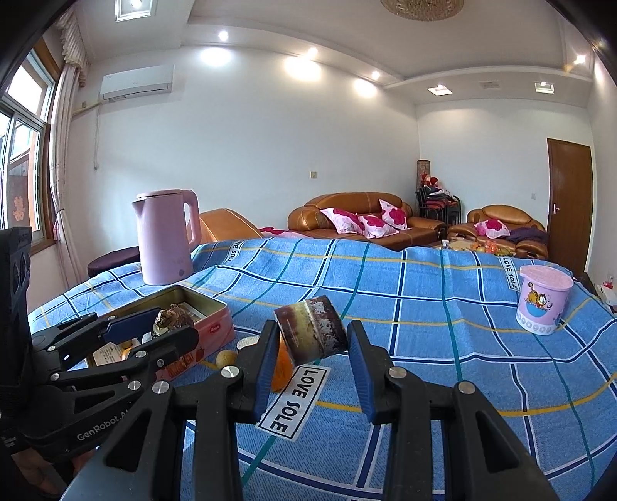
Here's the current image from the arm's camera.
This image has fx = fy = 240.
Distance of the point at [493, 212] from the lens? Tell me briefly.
Maybe 2.77m.
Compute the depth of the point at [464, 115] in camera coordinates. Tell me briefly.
2.93m from the camera.
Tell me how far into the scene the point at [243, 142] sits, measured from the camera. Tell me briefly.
It's roughly 2.25m from the lens.
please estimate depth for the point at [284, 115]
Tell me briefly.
I'd estimate 2.41m.
